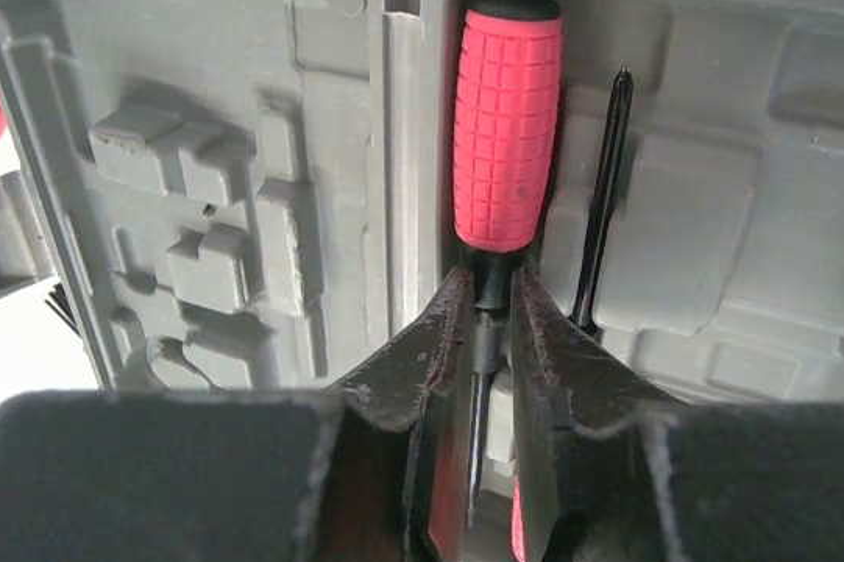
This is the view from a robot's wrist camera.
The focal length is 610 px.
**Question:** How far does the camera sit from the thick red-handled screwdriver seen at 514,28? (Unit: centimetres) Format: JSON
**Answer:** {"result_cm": 11.8}

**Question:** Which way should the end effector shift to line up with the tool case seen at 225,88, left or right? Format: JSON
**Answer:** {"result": "left"}

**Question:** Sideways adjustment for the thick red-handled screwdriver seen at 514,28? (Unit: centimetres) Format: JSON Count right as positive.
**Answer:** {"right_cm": 0.5}

